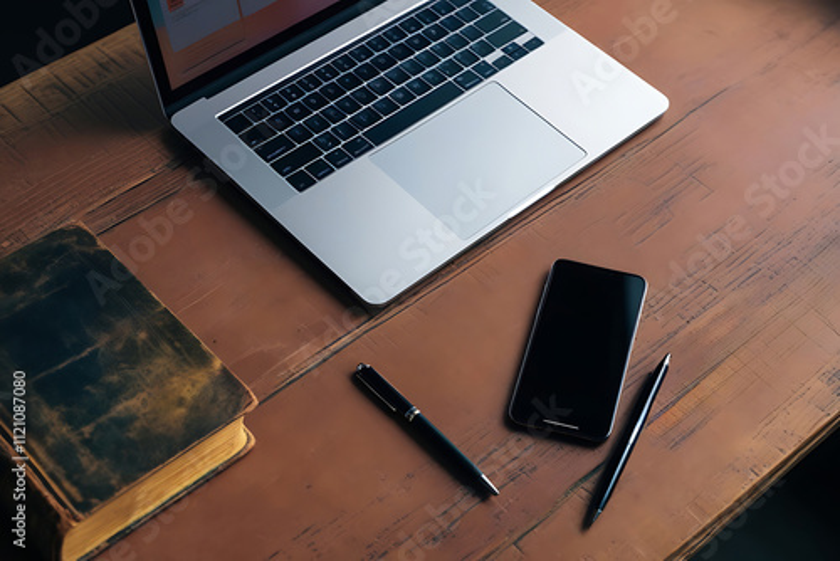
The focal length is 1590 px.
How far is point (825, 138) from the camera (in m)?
1.326
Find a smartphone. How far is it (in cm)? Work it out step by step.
Pixel: (578, 350)
Edge pixels: (553, 430), (603, 269)
Size in the image = √((603 - 553)² + (430 - 269)²) = 169 px
True size ≈ 12.6 cm
Distance from the camera = focal length × true size / size in the image = 1590 × 12.6 / 169 = 118.5 cm
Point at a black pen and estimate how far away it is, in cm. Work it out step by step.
Pixel: (627, 440)
Edge pixels: (587, 526), (667, 355)
Size in the image = √((667 - 587)² + (526 - 355)²) = 189 px
True size ≈ 13.6 cm
Distance from the camera = focal length × true size / size in the image = 1590 × 13.6 / 189 = 114.4 cm
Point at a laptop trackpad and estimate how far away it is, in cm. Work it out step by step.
Pixel: (477, 158)
Edge pixels: (390, 177), (568, 140)
Size in the image = √((568 - 390)² + (177 - 140)²) = 182 px
True size ≈ 14.6 cm
Distance from the camera = focal length × true size / size in the image = 1590 × 14.6 / 182 = 127.5 cm
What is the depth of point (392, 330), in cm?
120.2
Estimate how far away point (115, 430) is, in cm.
107.2
